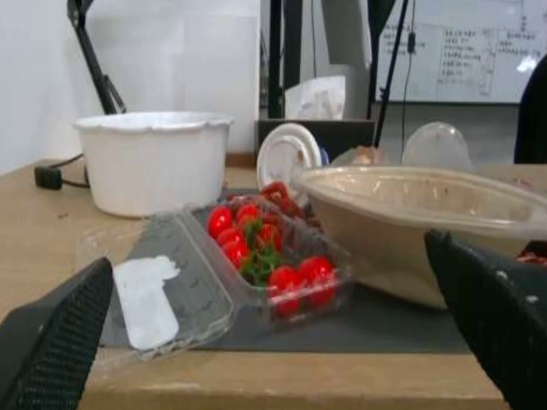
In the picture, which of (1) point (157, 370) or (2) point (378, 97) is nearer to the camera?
(1) point (157, 370)

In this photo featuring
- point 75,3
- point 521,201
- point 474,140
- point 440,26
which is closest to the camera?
point 521,201

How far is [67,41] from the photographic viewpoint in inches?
29.99

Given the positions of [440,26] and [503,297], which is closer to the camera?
[503,297]

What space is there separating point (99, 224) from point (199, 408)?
29.6 centimetres

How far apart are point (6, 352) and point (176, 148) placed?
38.5 cm

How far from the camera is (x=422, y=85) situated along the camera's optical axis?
2604 millimetres

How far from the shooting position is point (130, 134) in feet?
1.393

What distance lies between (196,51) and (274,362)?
60.9 centimetres

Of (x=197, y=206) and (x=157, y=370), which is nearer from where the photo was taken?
(x=157, y=370)

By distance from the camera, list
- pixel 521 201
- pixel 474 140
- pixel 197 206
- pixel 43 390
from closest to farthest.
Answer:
pixel 43 390
pixel 521 201
pixel 197 206
pixel 474 140

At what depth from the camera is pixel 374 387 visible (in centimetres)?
21.6

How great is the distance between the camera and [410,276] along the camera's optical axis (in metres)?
0.286

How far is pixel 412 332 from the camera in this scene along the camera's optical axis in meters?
0.266

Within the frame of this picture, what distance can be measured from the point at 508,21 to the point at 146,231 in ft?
9.541

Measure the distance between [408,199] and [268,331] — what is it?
180 mm

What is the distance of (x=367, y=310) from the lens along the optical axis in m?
0.289

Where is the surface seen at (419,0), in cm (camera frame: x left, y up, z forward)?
(-91.0, 96.3, 250.8)

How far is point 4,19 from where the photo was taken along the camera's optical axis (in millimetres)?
738

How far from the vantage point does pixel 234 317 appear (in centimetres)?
23.0

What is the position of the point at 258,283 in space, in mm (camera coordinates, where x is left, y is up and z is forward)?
(12, -46, 290)

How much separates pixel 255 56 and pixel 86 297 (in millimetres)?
701

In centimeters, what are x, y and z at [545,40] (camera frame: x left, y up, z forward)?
(-176.2, 79.9, 266.1)
